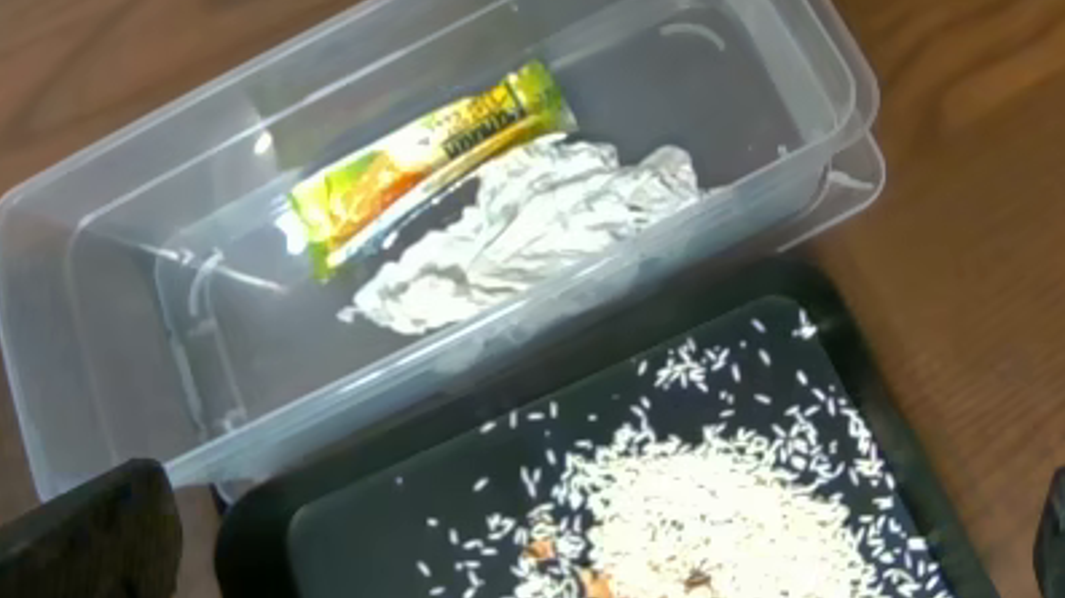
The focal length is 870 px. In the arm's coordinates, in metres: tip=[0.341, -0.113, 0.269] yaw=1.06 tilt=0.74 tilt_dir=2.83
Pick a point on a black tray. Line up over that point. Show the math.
Black tray: at (325, 543)
Where the gripper would land: (723, 501)
Gap right in the picture ≈ -0.171 m
Gap up in the picture ≈ -0.019 m
Picture right, in the arm's axes = (cos(yaw), sin(yaw)) = (cos(1.06), sin(1.06)) = (0.489, 0.872)
Picture up, in the arm's axes = (-sin(yaw), cos(yaw)) = (-0.872, 0.489)
Move = gap right × picture right + gap up × picture up = -0.171 × (0.489, 0.872) + (-0.019) × (-0.872, 0.489) = (-0.067, -0.158) m
New position = tip + move = (0.341, -0.113) + (-0.067, -0.158) = (0.274, -0.271) m
Distance to move = √((-0.067)² + (-0.158)²) = 0.172 m
Lined up to begin with (within 0.02 m)? 0.172 ≥ 0.02, so no
